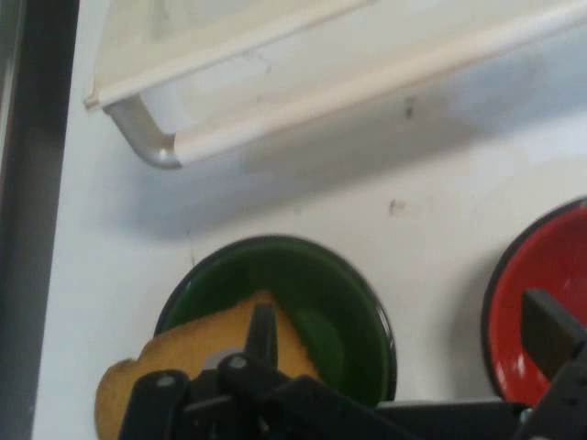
How far into the scene is the surface at (230,122), counting from the camera? A rough figure will do. Answer: 12 inches
What's the z-distance of the surface at (494,108) from the camera? A rough figure will do. Answer: 15 inches
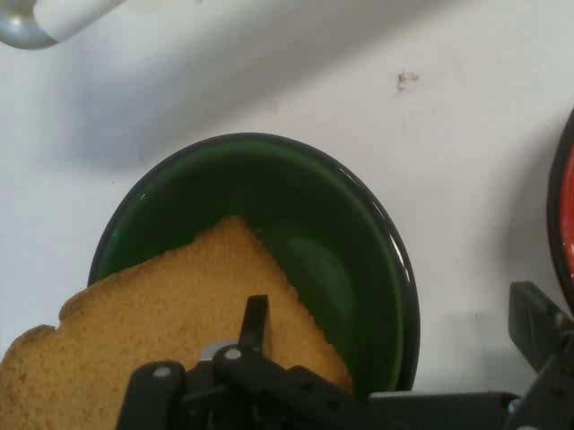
How far into the scene is the surface at (429,301), counting from the camera? A rough figure will do. Answer: 10 inches
What's the z-distance of the surface at (93,126) from the camera? A rough figure will do. Answer: 13 inches
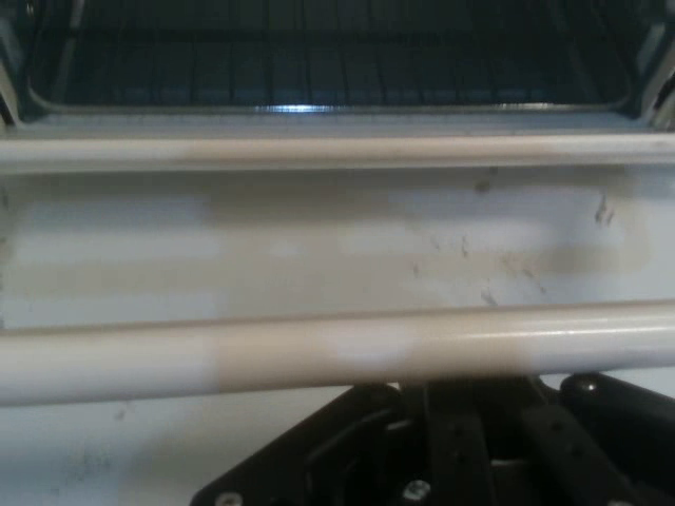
How far into the scene is the surface at (154,116), counting from the camera? A rough figure will do. Answer: 15 inches
What's the z-distance of the surface at (13,104) from the camera? A rough figure will do. Answer: 14 inches
